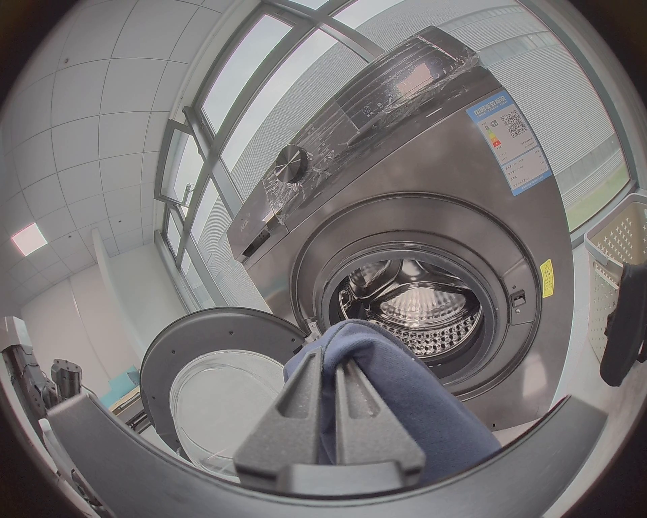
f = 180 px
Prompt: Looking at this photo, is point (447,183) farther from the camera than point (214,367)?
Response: no

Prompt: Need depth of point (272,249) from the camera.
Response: 34.6 centimeters from the camera.

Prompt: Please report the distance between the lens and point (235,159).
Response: I'd say 136.3 centimeters.

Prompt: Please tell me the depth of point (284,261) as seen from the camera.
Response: I'd say 34.3 centimeters.

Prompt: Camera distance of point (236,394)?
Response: Around 24.8 centimeters.

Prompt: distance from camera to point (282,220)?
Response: Its depth is about 30.0 centimeters.

